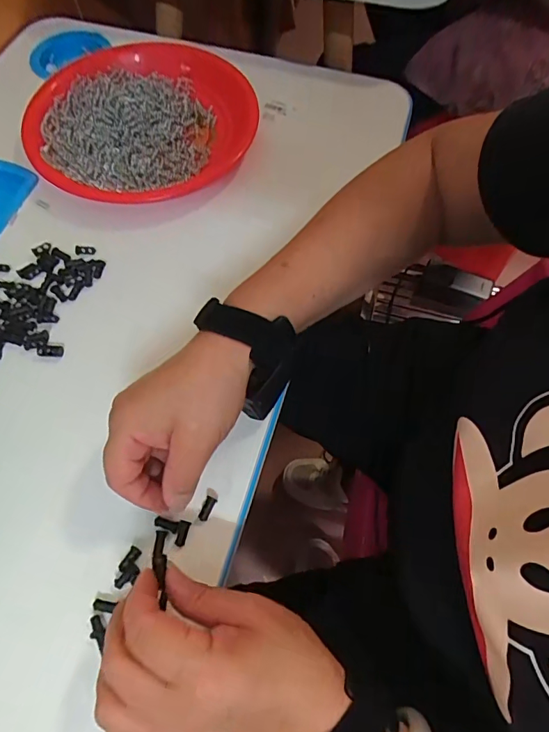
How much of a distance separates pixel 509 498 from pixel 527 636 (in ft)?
0.221

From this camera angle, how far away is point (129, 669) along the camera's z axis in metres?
0.223

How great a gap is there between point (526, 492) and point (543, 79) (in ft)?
3.323

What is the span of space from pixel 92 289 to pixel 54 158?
14.8cm

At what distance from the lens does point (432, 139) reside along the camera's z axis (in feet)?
1.100

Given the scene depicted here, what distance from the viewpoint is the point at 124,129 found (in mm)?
457

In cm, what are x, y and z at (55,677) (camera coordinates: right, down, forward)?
(-13.1, 18.6, 27.4)

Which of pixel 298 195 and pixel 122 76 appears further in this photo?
pixel 298 195

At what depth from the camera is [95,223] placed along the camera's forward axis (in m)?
0.411

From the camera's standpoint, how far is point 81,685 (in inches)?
10.68

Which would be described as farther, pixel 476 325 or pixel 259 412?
pixel 476 325

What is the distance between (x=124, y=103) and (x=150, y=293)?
0.711 ft

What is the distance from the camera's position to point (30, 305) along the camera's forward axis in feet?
1.260

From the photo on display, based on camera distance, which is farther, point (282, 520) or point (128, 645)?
point (282, 520)

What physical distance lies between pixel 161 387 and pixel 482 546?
0.671ft

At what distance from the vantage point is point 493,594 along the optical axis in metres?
0.246

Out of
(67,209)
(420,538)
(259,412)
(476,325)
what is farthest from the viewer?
(476,325)

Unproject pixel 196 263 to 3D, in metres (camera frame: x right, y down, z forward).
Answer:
(-0.071, -0.093, 0.413)

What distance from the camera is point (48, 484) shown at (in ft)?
1.069

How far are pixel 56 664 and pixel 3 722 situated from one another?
3.7 cm

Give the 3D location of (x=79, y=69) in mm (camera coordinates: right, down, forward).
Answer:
(-214, -326, 499)

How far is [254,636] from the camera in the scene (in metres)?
0.229

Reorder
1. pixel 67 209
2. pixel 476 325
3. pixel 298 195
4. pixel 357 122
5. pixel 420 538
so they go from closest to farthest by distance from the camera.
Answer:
pixel 67 209 < pixel 420 538 < pixel 476 325 < pixel 357 122 < pixel 298 195
